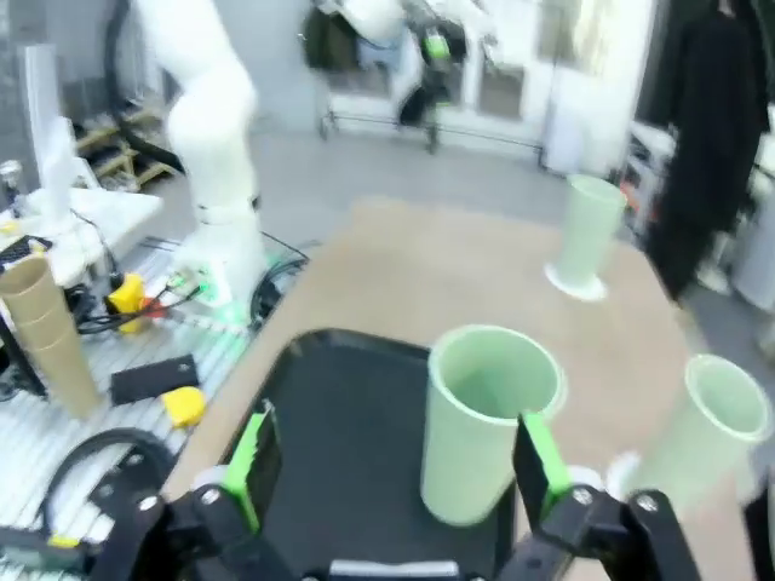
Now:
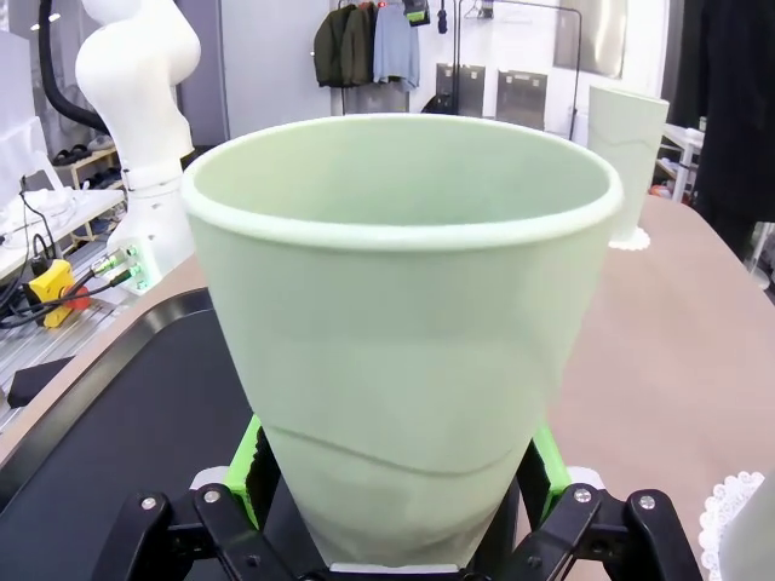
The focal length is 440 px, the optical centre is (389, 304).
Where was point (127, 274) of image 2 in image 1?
[198, 289]
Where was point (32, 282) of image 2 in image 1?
[112, 295]
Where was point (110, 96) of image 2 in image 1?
[200, 153]
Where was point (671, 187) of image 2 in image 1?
[638, 184]
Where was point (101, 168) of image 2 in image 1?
[96, 147]
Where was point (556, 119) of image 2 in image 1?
[533, 109]
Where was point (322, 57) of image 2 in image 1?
[311, 40]
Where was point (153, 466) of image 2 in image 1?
[327, 447]
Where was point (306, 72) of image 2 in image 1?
[292, 49]
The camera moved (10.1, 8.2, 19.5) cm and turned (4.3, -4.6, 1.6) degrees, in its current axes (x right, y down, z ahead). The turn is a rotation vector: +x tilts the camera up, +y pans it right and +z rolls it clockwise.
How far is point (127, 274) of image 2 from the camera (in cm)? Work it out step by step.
Same point in image 1: (198, 289)
Lens distortion: too large to triangulate
Depth by eye ≈ 55.7 cm
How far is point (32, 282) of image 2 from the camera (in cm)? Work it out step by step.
Same point in image 1: (112, 295)
Lens distortion: too large to triangulate
Depth by eye ≈ 49.0 cm
